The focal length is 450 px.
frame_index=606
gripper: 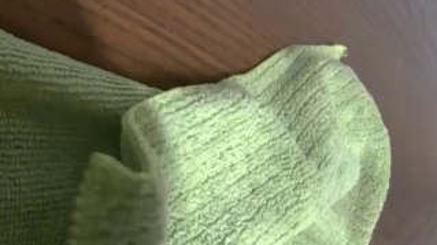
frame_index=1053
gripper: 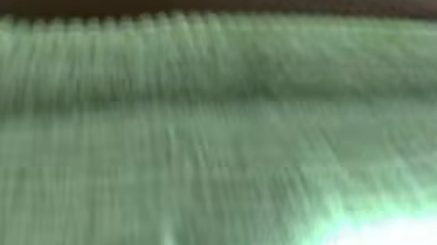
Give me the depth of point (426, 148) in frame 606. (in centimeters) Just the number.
53.4
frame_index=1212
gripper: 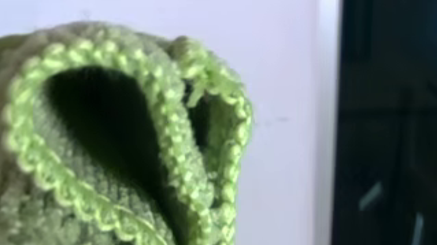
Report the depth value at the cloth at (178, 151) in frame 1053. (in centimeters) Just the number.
8.8
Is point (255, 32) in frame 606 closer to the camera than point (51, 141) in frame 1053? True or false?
False
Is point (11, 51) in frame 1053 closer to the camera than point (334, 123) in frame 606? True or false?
True
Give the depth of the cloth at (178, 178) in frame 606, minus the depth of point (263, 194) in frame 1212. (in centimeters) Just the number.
-32.3
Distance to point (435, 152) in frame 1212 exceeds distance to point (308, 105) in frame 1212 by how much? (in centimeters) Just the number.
173.8
